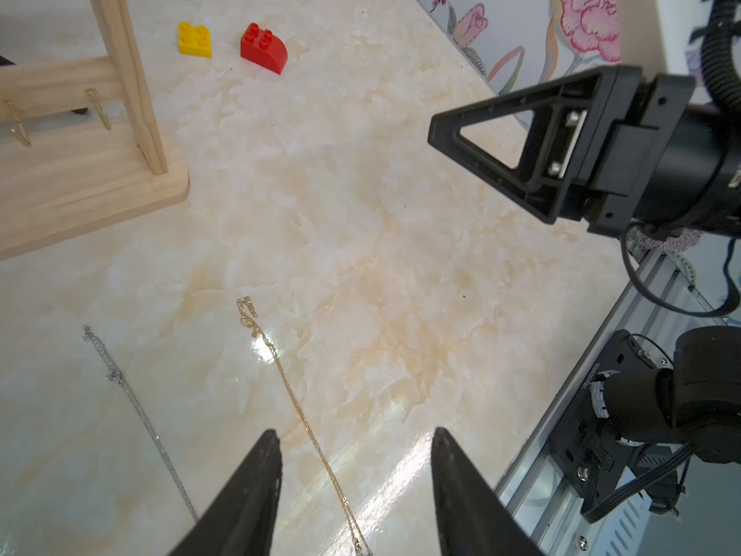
**Operator question: is the red block on the right of the gripper?**
no

**How far must the end effector travel sideways and vertically to aim directly at the yellow brick?**
178 mm left; 148 mm up

**Is the pale wooden jewelry display stand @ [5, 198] left or right of the robot hand?**
left

**Quick check: fingertips to the pale wooden jewelry display stand, along the approach axis, how far?**
159 mm

